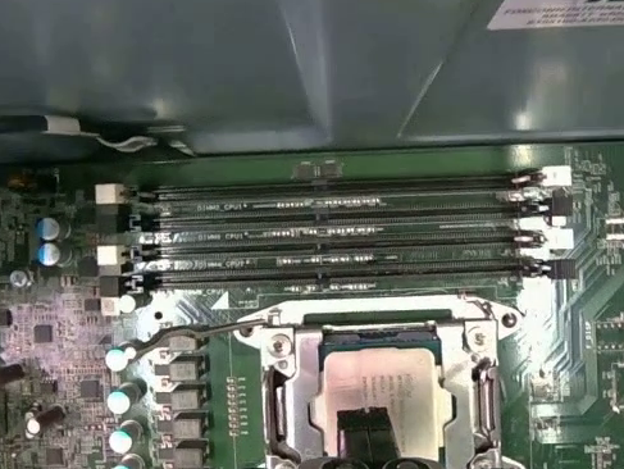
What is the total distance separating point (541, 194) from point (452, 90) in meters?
0.069

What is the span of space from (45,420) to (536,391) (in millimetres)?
173

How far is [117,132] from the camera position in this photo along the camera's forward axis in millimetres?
159

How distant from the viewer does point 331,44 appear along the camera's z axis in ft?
0.291

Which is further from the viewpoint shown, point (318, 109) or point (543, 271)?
point (543, 271)

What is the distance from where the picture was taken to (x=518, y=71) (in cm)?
10.3

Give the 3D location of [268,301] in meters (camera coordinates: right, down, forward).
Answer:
(-0.015, 0.024, 0.183)

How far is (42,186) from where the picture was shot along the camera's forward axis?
0.188 metres

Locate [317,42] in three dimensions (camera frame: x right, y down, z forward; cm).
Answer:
(0.1, -3.3, 8.8)

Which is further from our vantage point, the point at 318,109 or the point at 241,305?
the point at 241,305

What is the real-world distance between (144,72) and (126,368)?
11.9cm

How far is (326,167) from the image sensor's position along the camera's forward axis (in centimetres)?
18.1

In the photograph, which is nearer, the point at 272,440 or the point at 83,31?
the point at 83,31

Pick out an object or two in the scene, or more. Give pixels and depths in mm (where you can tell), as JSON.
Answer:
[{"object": "thin wire lever", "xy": [203, 332]}, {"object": "case wall", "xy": [312, 36], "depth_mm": 86}, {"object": "cpu cover", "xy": [286, 394], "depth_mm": 178}]

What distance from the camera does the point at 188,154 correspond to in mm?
186

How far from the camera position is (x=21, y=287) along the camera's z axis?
0.617 feet

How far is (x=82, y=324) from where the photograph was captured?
18.7 centimetres

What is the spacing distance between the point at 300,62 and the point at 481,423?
5.49 inches
